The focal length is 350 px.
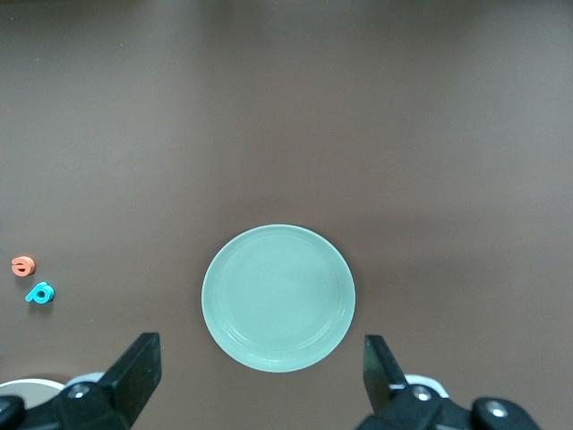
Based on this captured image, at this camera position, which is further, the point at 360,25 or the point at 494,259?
the point at 494,259

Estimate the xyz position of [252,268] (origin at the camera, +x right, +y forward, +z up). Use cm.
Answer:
(-4.8, 46.5, -6.9)

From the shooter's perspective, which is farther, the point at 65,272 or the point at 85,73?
the point at 65,272

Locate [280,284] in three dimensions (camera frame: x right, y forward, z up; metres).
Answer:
(-0.011, 0.468, -0.092)

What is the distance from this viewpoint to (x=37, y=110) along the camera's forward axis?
0.443 meters

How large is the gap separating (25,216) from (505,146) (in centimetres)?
64.4

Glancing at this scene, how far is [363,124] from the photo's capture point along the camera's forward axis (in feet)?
1.471

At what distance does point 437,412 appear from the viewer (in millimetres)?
97

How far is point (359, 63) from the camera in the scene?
439 mm

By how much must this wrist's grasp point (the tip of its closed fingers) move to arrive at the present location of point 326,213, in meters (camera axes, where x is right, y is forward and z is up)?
(0.061, 0.297, 0.063)

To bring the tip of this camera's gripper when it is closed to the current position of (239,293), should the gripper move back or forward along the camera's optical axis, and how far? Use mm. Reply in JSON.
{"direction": "forward", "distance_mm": 305}

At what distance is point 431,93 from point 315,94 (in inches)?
5.92

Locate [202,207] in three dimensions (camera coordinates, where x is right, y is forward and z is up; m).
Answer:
(-0.114, 0.459, 0.012)

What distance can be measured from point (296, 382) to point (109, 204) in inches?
13.96

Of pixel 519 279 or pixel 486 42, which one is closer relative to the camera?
pixel 486 42

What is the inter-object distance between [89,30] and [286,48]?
0.249 metres

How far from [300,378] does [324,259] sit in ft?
0.580

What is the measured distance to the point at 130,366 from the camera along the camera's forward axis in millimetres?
121

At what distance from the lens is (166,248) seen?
0.465 m

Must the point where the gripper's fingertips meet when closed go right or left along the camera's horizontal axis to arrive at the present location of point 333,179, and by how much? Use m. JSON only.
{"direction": "right", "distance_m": 0.070}

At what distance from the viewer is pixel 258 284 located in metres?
0.468

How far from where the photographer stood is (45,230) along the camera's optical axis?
0.460 metres

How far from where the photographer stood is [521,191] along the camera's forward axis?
46.0cm

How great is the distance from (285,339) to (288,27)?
411 mm

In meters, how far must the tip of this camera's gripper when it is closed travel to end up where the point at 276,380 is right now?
0.367
